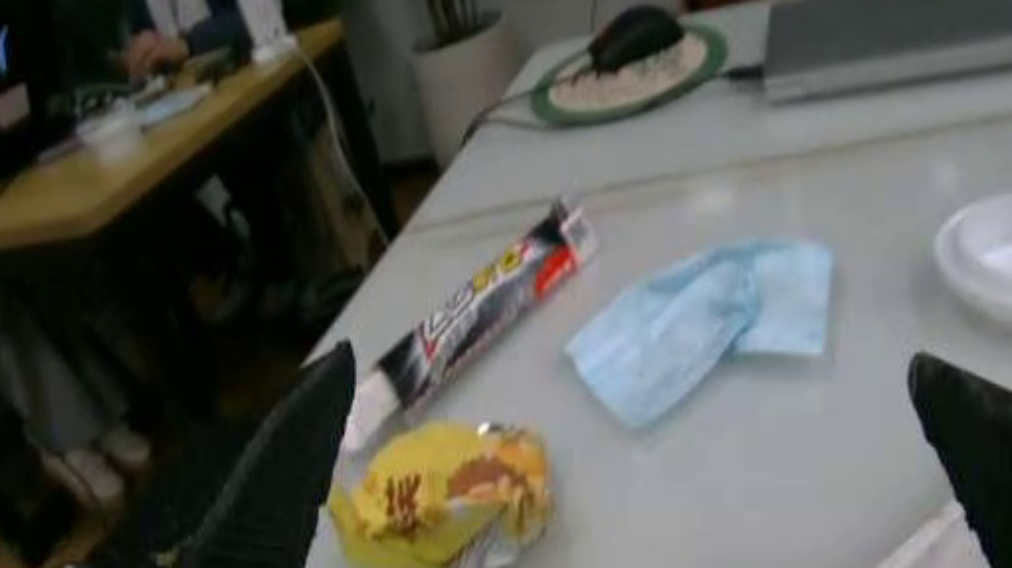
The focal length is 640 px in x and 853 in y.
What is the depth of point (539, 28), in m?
2.538
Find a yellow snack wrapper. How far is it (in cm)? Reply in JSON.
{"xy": [452, 499], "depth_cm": 28.5}
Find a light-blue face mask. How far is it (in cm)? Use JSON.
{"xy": [747, 297], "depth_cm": 35.7}
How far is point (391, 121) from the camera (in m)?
2.943
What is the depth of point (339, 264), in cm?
221.3
